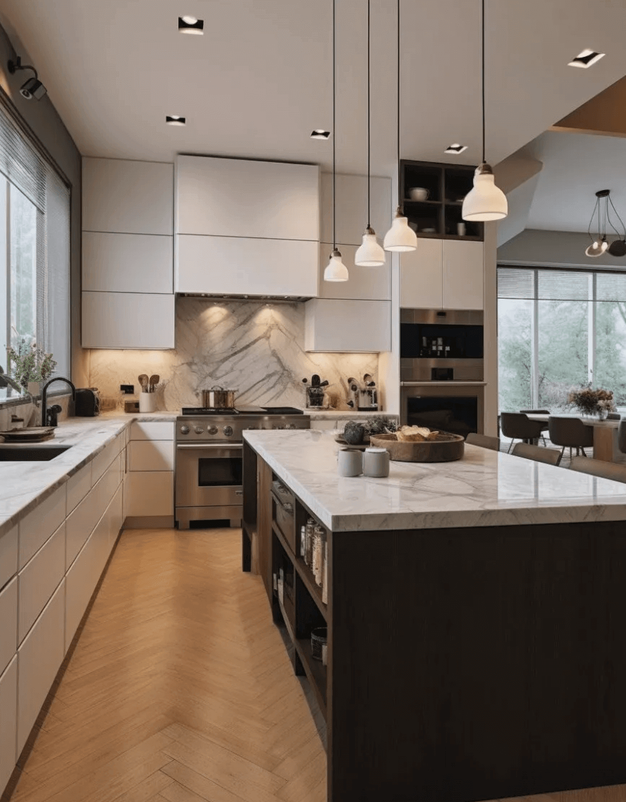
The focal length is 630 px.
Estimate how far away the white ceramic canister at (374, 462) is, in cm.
211.1
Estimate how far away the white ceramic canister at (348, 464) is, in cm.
212.7
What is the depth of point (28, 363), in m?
3.521
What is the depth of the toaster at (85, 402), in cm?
478.5
